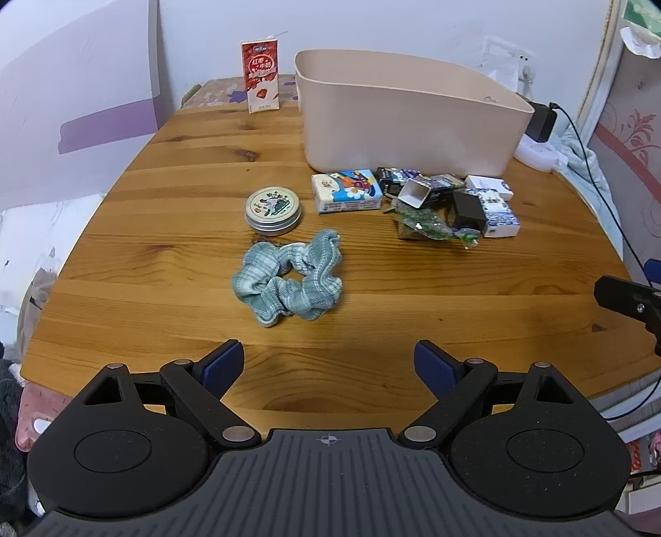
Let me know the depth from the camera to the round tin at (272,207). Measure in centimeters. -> Around 27.6 centimeters.
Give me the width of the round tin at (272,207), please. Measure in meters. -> Around 0.051 meters.
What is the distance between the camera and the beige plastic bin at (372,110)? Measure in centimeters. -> Around 26.6 centimeters.
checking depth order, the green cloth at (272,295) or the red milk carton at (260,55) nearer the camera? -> The green cloth.
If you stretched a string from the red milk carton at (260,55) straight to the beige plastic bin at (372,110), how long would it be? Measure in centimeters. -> Around 26.2 centimeters.
